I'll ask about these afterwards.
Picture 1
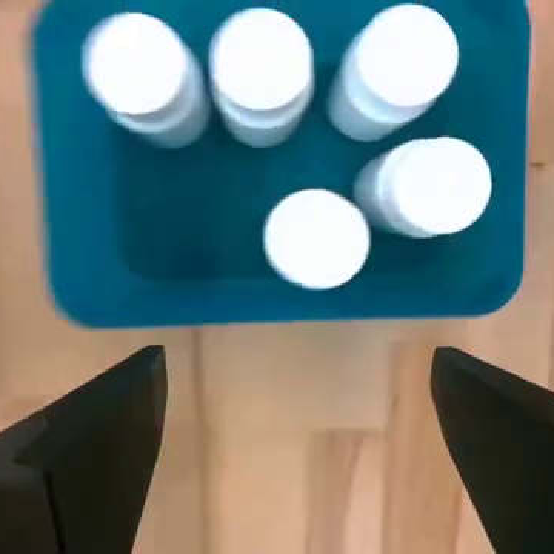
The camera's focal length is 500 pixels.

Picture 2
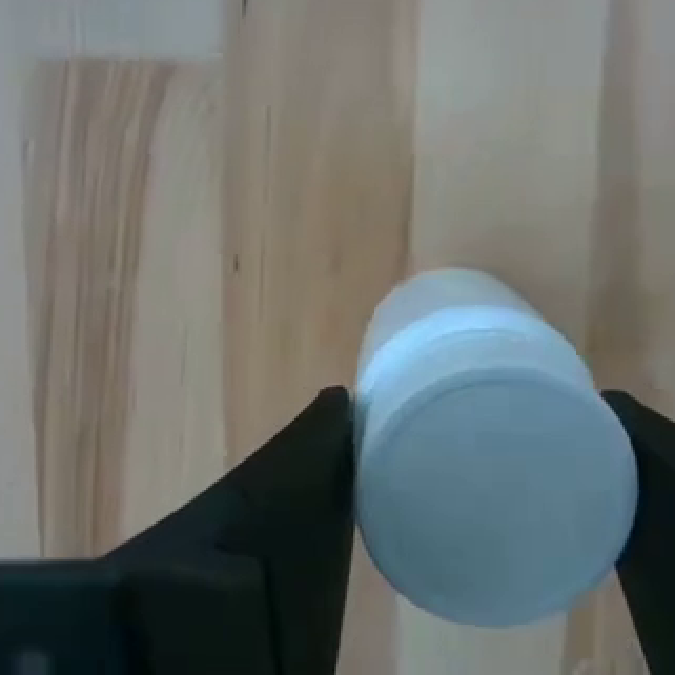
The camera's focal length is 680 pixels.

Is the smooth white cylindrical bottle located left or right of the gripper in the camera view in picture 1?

left

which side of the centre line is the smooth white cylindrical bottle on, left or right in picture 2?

right

